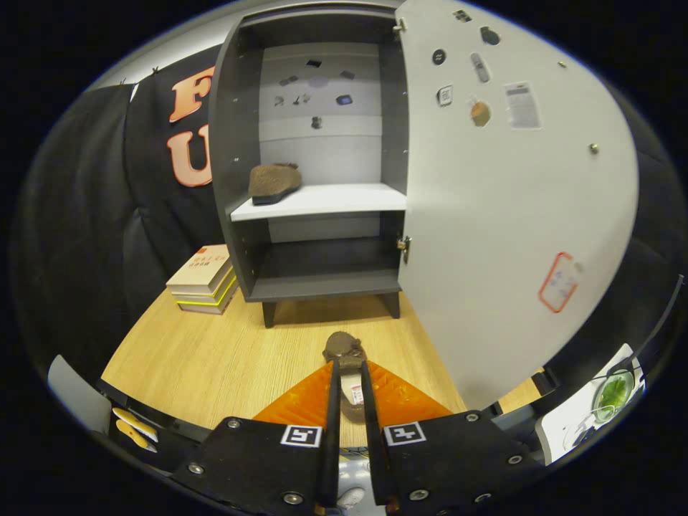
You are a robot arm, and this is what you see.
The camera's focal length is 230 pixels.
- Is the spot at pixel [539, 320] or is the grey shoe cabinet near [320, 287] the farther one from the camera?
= grey shoe cabinet near [320, 287]
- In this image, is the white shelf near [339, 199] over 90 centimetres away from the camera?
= no
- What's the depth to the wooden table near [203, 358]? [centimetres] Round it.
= 39
